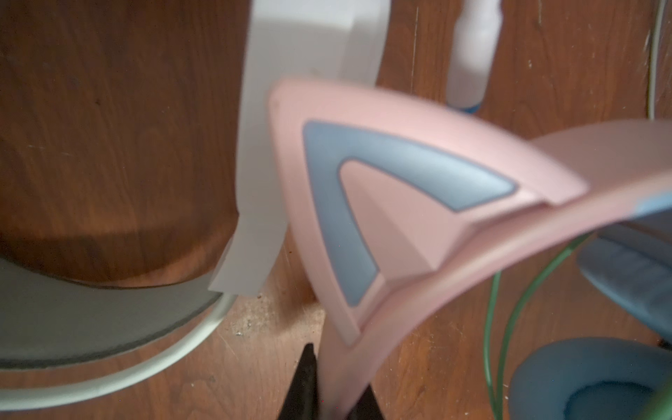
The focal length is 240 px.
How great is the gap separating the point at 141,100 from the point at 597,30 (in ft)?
1.102

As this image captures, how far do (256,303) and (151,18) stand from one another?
15.2cm

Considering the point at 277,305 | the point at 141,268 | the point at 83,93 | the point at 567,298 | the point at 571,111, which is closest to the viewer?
the point at 83,93

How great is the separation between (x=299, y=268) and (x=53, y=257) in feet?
0.415

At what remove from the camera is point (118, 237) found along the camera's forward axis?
126 mm

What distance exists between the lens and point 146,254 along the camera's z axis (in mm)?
132

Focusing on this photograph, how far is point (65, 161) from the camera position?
113 millimetres

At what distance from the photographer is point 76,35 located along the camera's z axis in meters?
0.106

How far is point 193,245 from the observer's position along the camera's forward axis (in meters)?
0.138

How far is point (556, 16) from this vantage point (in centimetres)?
18.1

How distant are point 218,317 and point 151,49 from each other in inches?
4.95

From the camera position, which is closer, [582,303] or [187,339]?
[187,339]

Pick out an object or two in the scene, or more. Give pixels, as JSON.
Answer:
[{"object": "white headphones", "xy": [261, 146]}]

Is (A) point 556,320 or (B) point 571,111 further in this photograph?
(A) point 556,320

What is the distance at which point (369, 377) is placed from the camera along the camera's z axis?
60 millimetres

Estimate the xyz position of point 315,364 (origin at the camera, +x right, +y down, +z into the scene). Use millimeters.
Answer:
(-5, 47, 79)

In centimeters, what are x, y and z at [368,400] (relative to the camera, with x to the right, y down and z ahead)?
(1.0, 4.4, 6.1)

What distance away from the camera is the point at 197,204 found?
13.4 centimetres
